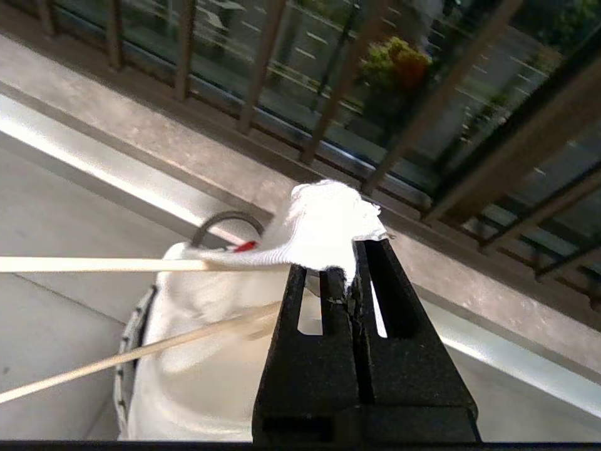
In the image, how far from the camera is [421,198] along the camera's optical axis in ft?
2.343

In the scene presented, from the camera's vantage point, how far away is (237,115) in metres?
0.717

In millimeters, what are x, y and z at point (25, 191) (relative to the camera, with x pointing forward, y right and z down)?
(873, -595, -72)

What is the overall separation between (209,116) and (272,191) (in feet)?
0.565

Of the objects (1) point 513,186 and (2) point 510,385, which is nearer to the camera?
(1) point 513,186

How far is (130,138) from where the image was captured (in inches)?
27.79

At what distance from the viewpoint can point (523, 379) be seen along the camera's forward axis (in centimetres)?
92.7

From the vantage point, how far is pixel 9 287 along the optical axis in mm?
775

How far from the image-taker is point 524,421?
0.926 metres

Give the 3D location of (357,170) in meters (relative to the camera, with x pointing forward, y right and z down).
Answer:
(0.715, 0.100, -0.098)

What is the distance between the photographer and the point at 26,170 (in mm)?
893

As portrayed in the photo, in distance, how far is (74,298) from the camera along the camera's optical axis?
790mm

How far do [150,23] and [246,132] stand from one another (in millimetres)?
232

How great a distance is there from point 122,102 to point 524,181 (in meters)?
0.700

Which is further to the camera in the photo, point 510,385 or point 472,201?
point 510,385

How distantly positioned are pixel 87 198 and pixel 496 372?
1.006 meters

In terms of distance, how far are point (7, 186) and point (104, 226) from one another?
227 mm

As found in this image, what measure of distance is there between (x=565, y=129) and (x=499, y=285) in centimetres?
33.7

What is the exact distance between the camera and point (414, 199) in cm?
71.7

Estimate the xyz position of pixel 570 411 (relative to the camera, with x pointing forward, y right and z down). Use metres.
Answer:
(0.943, 0.643, 0.442)
